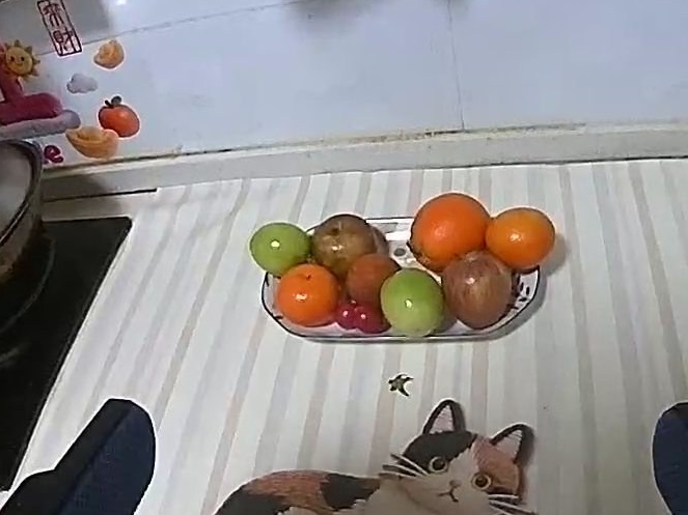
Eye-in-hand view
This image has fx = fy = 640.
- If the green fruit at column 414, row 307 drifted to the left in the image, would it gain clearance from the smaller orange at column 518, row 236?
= yes
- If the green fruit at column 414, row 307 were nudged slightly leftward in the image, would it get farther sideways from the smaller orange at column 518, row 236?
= yes
